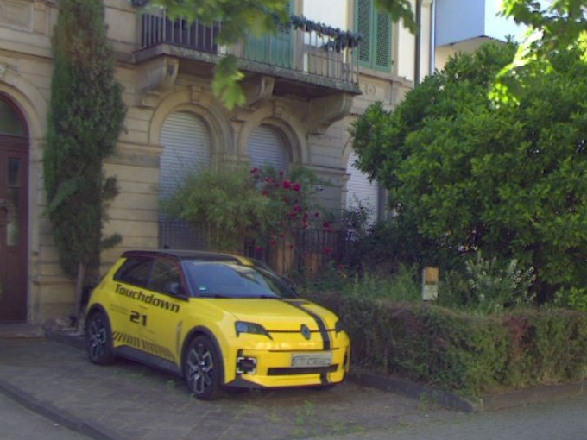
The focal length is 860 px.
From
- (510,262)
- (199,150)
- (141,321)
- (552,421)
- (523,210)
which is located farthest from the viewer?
(199,150)

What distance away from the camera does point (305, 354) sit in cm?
884

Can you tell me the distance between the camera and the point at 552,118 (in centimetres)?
1109

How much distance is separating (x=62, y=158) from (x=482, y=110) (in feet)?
20.1

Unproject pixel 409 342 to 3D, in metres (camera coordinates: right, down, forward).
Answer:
(1.34, 1.36, 9.78)

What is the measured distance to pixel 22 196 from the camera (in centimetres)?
1370

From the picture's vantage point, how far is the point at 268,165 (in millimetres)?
14271

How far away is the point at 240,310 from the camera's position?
8907 millimetres

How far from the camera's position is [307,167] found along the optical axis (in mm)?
16185

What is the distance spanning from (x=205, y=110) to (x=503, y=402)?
7920 millimetres

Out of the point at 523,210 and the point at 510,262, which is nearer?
the point at 510,262

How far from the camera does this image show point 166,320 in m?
9.59

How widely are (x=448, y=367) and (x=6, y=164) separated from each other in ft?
25.8

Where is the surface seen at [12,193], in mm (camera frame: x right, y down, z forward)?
(-4728, -409, 14608)

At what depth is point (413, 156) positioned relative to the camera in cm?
1133

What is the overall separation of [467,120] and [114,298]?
5122 mm

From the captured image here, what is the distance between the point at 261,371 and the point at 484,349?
7.99 feet

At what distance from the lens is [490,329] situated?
9.02 m

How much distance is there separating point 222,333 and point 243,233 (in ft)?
16.9

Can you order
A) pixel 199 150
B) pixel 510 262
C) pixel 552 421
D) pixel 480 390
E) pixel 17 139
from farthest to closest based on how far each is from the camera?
pixel 199 150, pixel 17 139, pixel 510 262, pixel 480 390, pixel 552 421

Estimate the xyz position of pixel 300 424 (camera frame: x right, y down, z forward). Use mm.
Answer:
(74, 1819, 7824)

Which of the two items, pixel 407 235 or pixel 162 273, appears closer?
pixel 162 273

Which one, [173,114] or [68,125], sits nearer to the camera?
[68,125]
